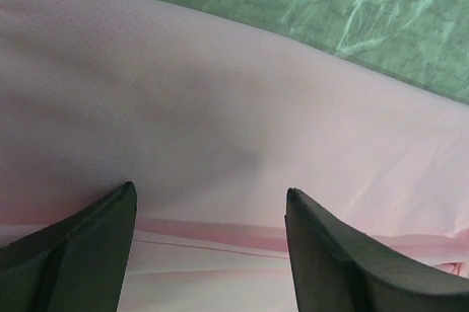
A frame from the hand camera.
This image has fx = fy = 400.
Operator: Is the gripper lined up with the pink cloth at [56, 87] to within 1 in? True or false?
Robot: False
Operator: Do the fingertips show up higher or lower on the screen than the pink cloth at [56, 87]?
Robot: Lower
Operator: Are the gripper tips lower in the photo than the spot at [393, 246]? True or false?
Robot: False
